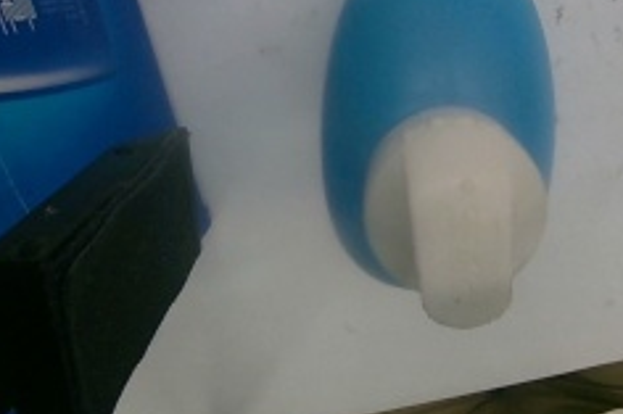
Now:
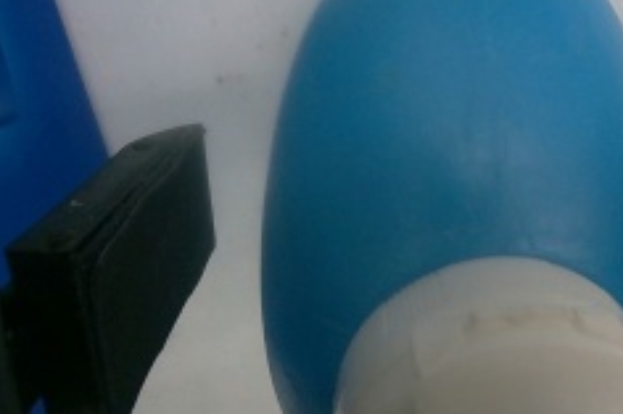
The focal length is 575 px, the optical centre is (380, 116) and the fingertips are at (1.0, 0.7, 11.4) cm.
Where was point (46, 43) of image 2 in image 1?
[130, 20]
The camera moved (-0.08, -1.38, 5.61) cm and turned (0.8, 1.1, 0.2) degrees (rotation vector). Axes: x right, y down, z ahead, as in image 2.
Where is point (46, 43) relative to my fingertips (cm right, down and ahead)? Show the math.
Match in image 1: (130, 20)
Lens distortion: small
Corrected for the turn = (130, 20) rotated by (-0.8, -1.1, -0.2) degrees = (117, 28)
Shift in x = 117 − 46 = 71 px
Pixels from centre = 117 − 380 = -263 px
Depth = (focal length × move right − pixels from centre × move ahead) ÷ shift = (575 × (-0.08) − (-263) × 5.61) ÷ 71 = (-46 − (-1475.43)) ÷ 71 = 1429.43 ÷ 71 = 20.1 cm
Right of the camera = (x − centre x) × depth ÷ focal length = (46 − 380) × 20.1 ÷ 575 = -11.7 cm
Down from the camera = (y − centre y) × depth ÷ focal length = (43 − 116) × 20.1 ÷ 575 = -2.6 cm
From the fingertips = (right, down, depth) − fingertips = (-11.7, -2.6, 20.1) − (1.0, 0.7, 11.4) = (-12.7, -3.3, 8.7) cm
Would closing now pinch that exact spot? no
